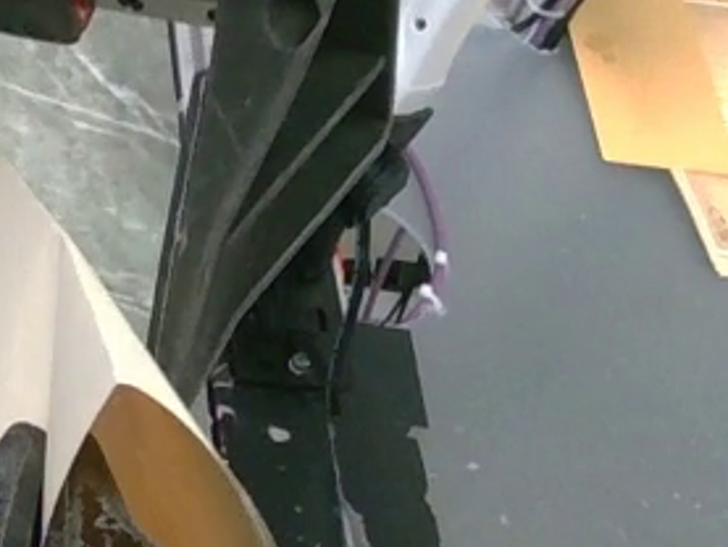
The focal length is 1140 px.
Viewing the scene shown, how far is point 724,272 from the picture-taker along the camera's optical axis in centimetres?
84.5

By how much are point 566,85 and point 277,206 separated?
0.733 metres

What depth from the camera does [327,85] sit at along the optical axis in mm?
209

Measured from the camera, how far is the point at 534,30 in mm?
930

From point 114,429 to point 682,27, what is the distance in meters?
0.920

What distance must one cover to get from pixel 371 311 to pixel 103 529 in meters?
0.584

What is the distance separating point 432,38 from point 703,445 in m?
0.328

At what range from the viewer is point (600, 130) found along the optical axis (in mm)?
887

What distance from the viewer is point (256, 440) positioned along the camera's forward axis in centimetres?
59.7

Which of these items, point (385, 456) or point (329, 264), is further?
point (329, 264)

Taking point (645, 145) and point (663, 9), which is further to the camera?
point (663, 9)

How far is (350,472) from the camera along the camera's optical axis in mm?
610

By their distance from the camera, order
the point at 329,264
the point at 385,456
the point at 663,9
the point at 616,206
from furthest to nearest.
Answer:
the point at 663,9 > the point at 616,206 > the point at 329,264 > the point at 385,456

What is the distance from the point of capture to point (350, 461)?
61.3cm

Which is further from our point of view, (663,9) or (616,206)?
(663,9)

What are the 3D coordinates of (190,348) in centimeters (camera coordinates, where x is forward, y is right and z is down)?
(19.3, -3.0, 1.3)

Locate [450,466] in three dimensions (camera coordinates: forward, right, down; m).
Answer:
(0.641, 0.044, 0.106)

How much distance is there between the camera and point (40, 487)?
0.382 ft

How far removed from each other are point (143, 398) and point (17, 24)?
5.14 inches

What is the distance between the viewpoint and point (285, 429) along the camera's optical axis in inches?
23.98

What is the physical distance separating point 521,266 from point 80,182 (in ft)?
0.944

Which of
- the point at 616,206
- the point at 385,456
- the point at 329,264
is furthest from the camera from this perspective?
the point at 616,206

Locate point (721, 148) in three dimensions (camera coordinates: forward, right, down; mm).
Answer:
(914, 252, -90)
